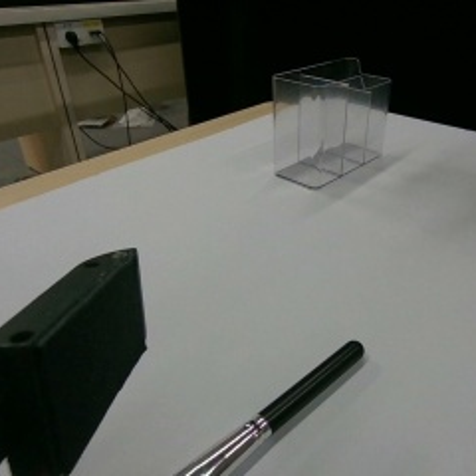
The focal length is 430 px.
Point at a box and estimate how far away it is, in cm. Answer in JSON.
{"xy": [328, 98], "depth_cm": 38.8}
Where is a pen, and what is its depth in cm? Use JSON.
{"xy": [229, 445], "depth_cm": 20.2}
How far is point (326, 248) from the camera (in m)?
0.346
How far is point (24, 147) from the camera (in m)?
1.899
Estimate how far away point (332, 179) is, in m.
0.447
